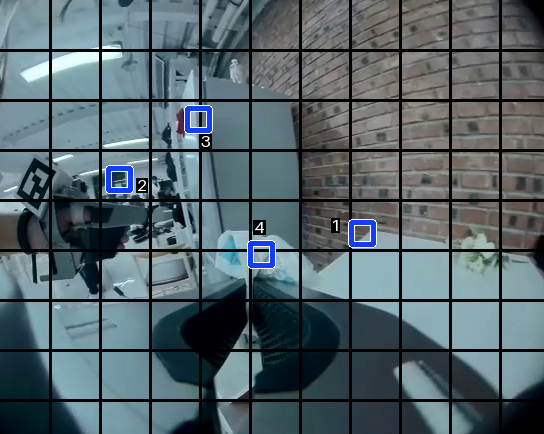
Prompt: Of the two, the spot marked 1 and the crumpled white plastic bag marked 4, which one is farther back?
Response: spot marked 1

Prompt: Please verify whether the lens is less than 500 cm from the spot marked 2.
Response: yep

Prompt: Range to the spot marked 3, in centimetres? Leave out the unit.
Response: 47.7

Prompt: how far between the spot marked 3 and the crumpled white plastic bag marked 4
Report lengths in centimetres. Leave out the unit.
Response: 61.7

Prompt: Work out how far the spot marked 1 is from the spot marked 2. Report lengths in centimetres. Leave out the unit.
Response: 480.5

